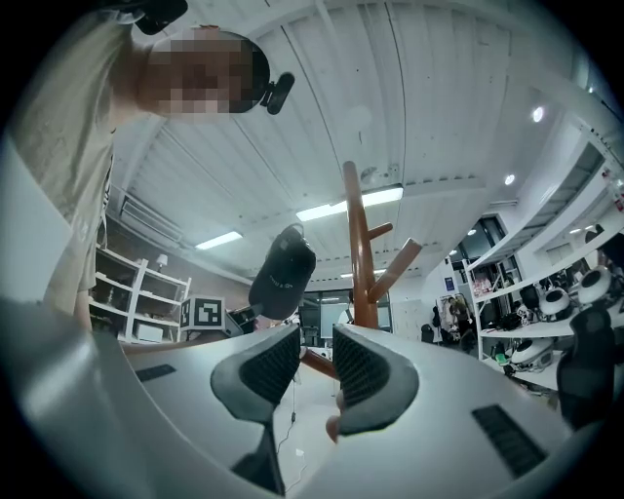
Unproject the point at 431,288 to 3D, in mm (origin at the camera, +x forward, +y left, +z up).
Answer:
(3936, -3683, -1115)

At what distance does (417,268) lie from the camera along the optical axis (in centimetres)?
422.0

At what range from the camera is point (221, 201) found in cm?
189.9

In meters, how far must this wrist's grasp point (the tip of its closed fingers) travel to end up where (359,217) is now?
0.193

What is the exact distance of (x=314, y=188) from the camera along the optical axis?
69.06 inches

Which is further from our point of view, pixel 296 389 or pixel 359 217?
pixel 296 389

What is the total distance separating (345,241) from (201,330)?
2845mm

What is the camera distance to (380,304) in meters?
4.685

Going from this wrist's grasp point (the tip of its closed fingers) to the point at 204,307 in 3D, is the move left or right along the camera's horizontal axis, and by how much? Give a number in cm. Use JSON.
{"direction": "left", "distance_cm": 20.1}

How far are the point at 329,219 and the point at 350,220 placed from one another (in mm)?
2124

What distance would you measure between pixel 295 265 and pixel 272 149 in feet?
4.750

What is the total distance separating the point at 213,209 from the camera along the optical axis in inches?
79.80

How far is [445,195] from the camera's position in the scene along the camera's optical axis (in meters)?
1.443

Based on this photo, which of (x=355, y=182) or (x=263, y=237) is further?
(x=263, y=237)

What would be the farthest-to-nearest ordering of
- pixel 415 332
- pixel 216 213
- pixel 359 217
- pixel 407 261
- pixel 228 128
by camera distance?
pixel 415 332, pixel 216 213, pixel 228 128, pixel 359 217, pixel 407 261

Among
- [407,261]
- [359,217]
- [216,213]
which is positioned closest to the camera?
[407,261]

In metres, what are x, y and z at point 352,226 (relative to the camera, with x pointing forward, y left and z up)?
(0.241, -0.061, 0.046)

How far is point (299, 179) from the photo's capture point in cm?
163.7

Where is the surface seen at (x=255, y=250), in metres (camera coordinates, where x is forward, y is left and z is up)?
(3.340, 1.433, 0.075)

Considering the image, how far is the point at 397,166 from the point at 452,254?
5069 millimetres

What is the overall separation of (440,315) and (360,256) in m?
5.307

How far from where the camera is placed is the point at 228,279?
411.6 centimetres

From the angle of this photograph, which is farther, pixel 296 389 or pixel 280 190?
pixel 296 389

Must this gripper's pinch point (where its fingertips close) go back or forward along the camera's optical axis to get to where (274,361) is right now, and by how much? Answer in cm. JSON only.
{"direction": "back", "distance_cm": 3.2}

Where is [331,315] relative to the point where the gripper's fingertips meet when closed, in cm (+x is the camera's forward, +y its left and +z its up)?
(489.6, -56.6, -213.1)

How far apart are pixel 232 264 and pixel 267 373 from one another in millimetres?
4883

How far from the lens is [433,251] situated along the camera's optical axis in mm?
2903
